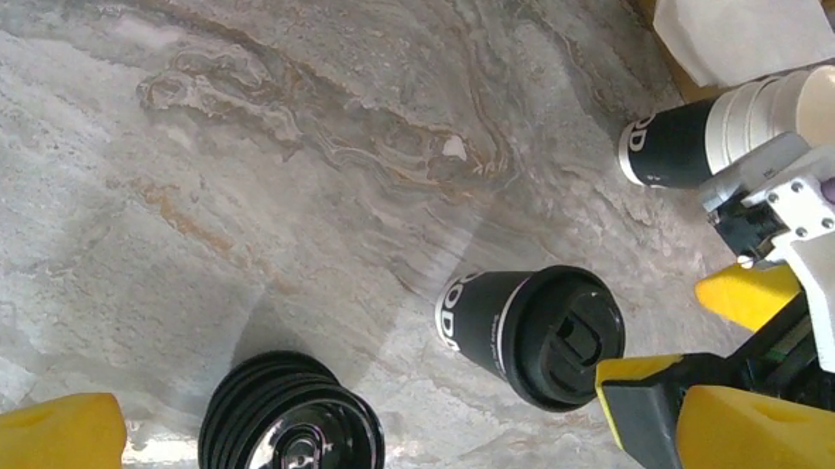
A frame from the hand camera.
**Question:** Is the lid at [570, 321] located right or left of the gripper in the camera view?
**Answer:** right

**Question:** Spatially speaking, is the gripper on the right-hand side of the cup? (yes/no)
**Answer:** no

